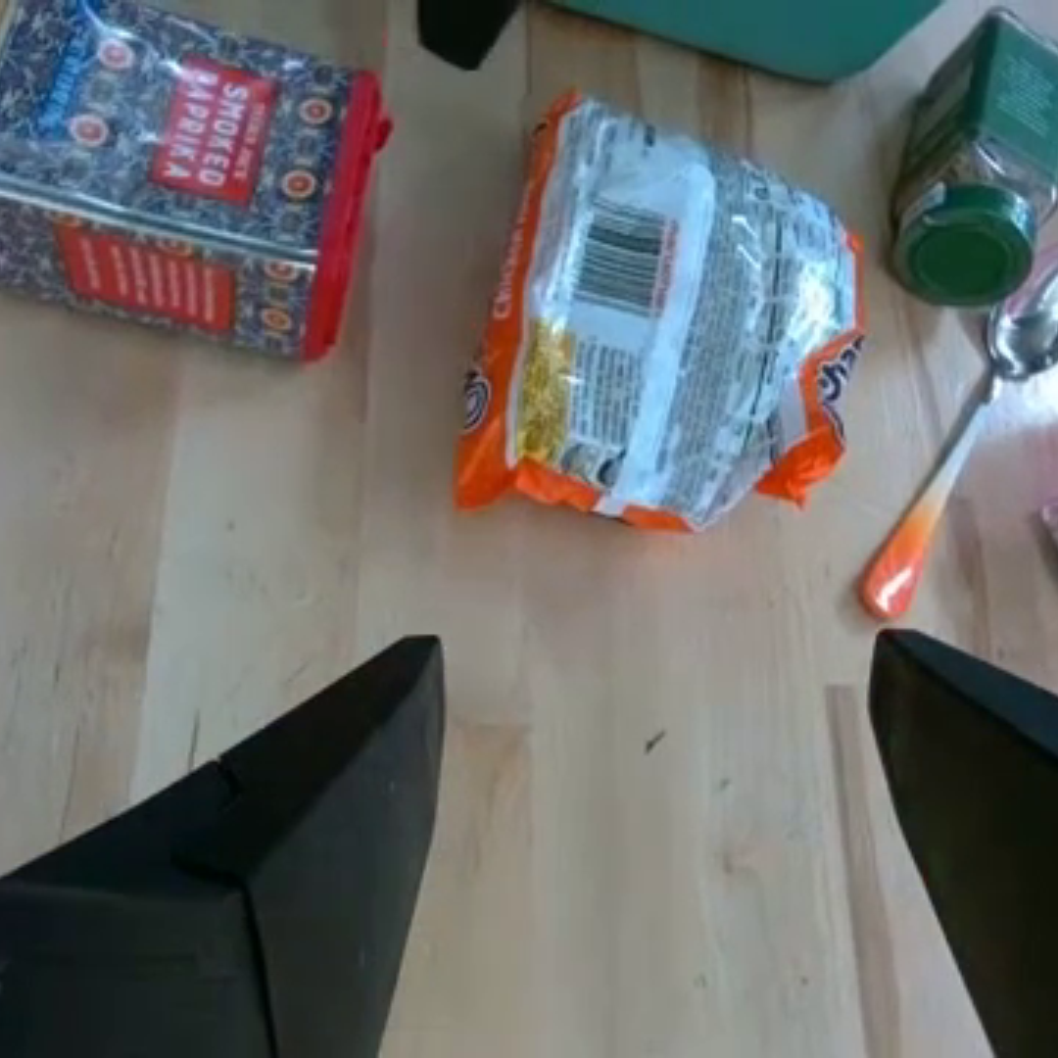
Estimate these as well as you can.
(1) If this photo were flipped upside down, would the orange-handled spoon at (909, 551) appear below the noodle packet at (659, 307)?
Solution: no
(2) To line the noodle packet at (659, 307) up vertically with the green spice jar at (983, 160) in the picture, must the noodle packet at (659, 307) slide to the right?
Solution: yes
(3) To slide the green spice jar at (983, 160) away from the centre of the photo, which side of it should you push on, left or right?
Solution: left
